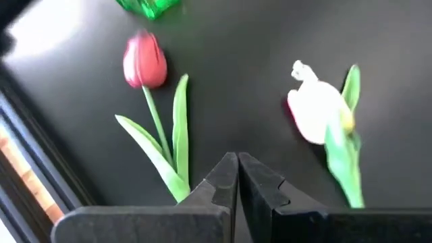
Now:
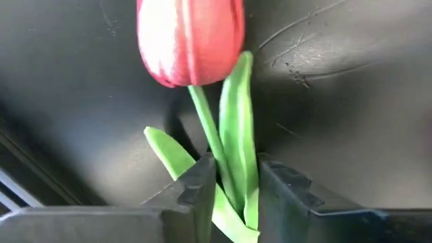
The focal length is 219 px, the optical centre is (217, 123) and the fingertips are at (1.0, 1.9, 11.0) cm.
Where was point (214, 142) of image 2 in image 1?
[157, 120]
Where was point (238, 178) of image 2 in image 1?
[175, 147]
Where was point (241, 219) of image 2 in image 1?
[173, 169]
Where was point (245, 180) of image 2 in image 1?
[177, 148]
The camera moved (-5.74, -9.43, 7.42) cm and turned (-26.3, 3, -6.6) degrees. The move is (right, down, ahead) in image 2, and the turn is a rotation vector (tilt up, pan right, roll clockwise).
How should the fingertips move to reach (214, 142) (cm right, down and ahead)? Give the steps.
Match in image 1: (157, 120)
Lens distortion: small
With the camera's turn undone = (157, 120) rotated by (26.3, -3, 6.6) degrees = (143, 1)
Disparity in y = 1 - 142 = -141 px
Pixels from centre = 1 - 123 = -122 px
Depth = (focal length * move down - pixels from centre * move ahead) / disparity = (219 * (-9.43) - (-122) * 7.42) / (-141) = (-2065.17 - (-905.24)) / (-141) = -1159.93 / (-141) = 8.2 cm
Right of the camera = (x - centre x) * depth / focal length = (214 - 217) * 8.2 / 219 = -0.1 cm
Down from the camera = (y - centre y) * depth / focal length = (142 - 123) * 8.2 / 219 = 0.7 cm
From the fingertips = (right, down, depth) - fingertips = (-0.1, 0.7, 8.2) - (1.0, 1.9, 11.0) = (-1.1, -1.2, -2.8) cm
Would closing now pinch that exact spot? no
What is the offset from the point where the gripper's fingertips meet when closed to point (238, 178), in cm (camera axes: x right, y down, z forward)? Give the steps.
Match in image 1: (175, 147)
Lens distortion: small
With the camera's turn undone = (175, 147) rotated by (26.3, -3, 6.6) degrees = (163, 37)
Disparity in y = 37 - 178 = -141 px
Pixels from centre = 37 - 123 = -86 px
Depth = (focal length * move down - pixels from centre * move ahead) / disparity = (219 * (-9.43) - (-86) * 7.42) / (-141) = (-2065.17 - (-638.12)) / (-141) = -1427.05 / (-141) = 10.1 cm
Right of the camera = (x - centre x) * depth / focal length = (238 - 217) * 10.1 / 219 = 1.0 cm
Down from the camera = (y - centre y) * depth / focal length = (178 - 123) * 10.1 / 219 = 2.5 cm
From the fingertips = (right, down, depth) - fingertips = (1.0, 2.5, 10.1) - (1.0, 1.9, 11.0) = (0.0, 0.6, -0.9) cm
Would closing now pinch that exact spot? yes
